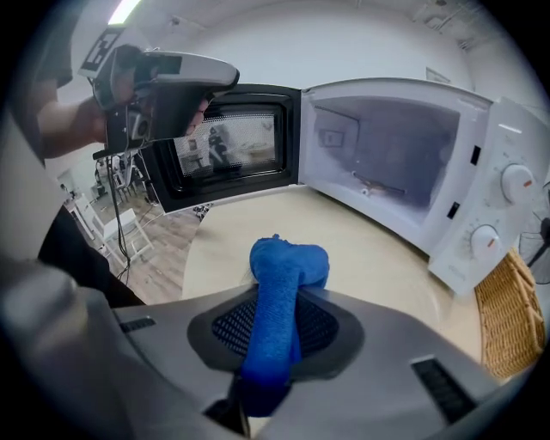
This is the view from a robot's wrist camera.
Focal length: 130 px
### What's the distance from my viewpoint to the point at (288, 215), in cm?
The camera is 25.8 centimetres from the point at (288, 215).

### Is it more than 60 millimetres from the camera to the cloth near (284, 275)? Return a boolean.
True

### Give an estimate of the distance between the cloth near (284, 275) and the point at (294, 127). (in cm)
That's roughly 30.7 centimetres.

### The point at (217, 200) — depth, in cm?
It's about 28.7 centimetres away.

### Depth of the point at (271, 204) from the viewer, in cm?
Its depth is about 29.3 centimetres.

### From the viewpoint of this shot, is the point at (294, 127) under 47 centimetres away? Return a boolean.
True

